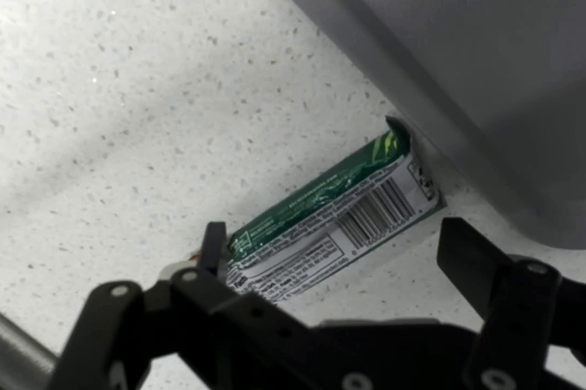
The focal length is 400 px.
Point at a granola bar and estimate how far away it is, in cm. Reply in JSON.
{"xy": [325, 222], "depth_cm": 18.1}
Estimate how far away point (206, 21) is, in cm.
16.3
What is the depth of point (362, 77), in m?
0.175
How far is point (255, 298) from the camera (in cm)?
9.5
